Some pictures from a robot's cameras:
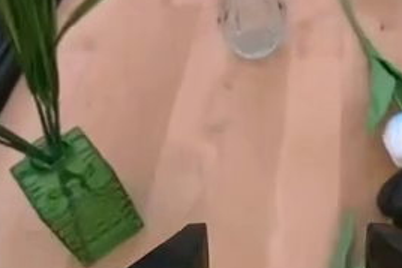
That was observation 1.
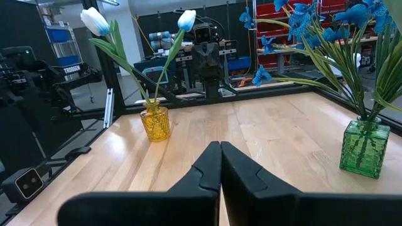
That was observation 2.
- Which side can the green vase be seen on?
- right
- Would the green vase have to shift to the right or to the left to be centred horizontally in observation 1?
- right
